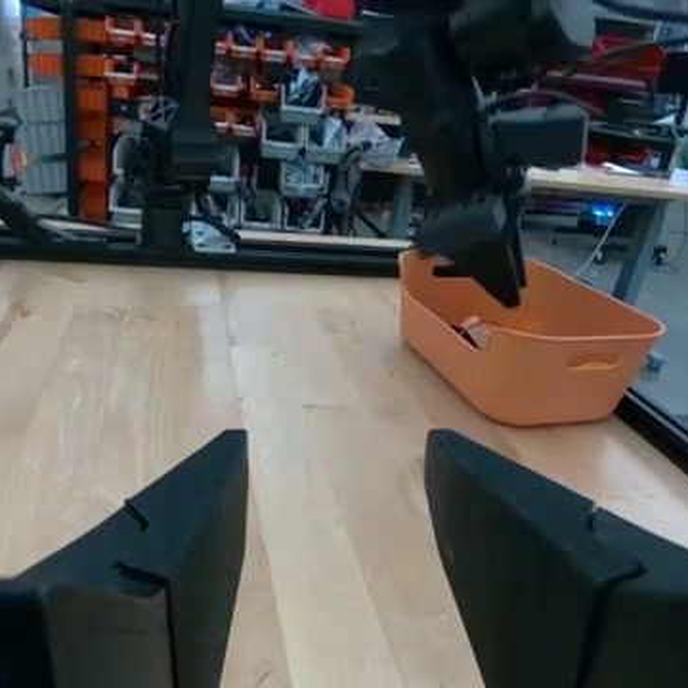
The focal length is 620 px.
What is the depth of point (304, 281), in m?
0.706
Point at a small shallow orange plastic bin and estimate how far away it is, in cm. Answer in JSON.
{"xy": [549, 373], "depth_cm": 42.6}
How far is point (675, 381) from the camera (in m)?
2.624
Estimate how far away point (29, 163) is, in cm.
250.5
